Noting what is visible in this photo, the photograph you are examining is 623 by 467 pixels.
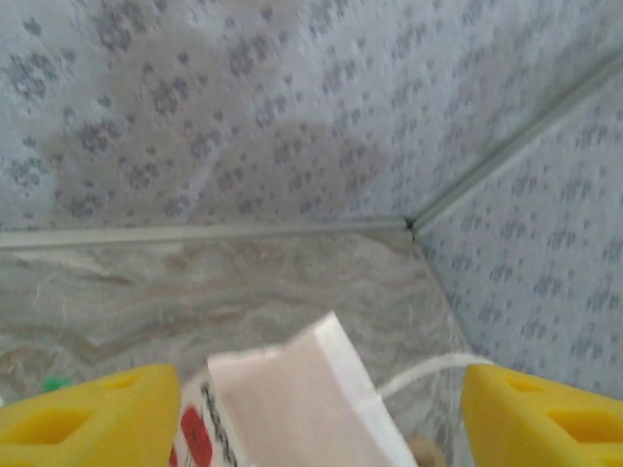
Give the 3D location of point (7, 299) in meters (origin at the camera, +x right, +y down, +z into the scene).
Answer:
(-0.333, 0.072, 0.452)

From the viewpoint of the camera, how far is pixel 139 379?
0.081m

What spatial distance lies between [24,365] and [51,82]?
28.6cm

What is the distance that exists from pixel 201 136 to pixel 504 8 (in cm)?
37.8

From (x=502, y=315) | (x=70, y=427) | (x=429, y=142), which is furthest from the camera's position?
(x=502, y=315)

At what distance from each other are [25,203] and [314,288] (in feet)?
1.334

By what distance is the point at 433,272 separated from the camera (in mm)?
913

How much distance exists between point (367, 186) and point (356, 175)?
58 millimetres

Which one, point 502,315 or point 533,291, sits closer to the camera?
point 533,291

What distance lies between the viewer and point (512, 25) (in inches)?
19.59

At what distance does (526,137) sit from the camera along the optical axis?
28.84 inches

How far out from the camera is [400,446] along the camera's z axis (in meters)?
0.293

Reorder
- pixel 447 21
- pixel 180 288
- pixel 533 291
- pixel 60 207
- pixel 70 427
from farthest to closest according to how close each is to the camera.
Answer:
1. pixel 533 291
2. pixel 180 288
3. pixel 60 207
4. pixel 447 21
5. pixel 70 427

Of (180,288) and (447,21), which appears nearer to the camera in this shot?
(447,21)

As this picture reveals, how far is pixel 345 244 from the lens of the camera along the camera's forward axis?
0.765 metres

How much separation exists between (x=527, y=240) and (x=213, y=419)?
2.231ft

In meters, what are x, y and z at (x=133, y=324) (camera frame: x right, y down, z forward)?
(-0.216, 0.111, 0.504)

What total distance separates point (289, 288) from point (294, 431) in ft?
1.251

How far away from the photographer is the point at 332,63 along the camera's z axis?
452 mm

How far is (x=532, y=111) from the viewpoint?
0.698 m

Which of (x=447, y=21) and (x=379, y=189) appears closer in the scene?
(x=447, y=21)

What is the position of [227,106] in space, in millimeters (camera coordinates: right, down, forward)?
(-92, -139, 453)

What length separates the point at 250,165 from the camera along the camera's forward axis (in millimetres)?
562
